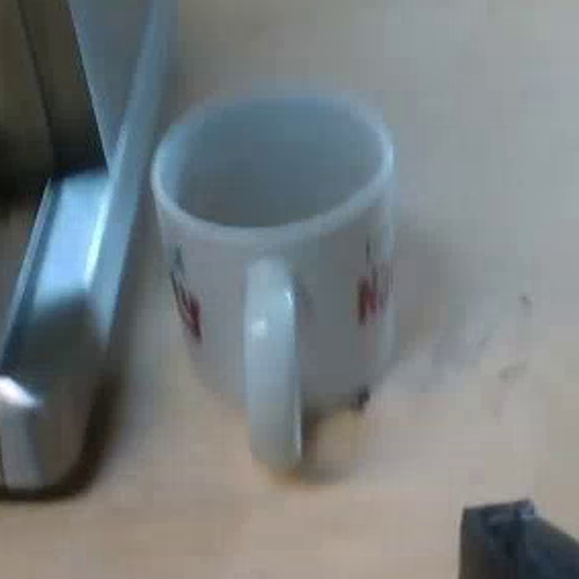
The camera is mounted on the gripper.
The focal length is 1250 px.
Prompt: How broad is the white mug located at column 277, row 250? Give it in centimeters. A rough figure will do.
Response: 8

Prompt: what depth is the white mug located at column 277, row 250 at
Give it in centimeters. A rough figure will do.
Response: 40

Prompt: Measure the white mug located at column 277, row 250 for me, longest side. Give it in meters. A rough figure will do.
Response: 0.13

